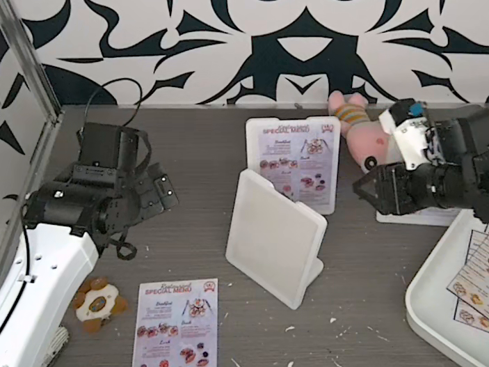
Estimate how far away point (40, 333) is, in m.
0.457
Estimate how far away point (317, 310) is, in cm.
91.9
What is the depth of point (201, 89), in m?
1.237
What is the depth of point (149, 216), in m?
0.721
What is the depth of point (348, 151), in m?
1.102
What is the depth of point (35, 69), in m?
1.154
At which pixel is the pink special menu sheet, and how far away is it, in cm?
(174, 360), 86.8 cm
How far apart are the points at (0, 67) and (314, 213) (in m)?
0.722
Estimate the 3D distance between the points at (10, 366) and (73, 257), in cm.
10.5
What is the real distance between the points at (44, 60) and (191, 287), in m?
0.615
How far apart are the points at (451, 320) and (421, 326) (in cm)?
10.6
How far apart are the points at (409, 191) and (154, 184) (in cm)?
34.6
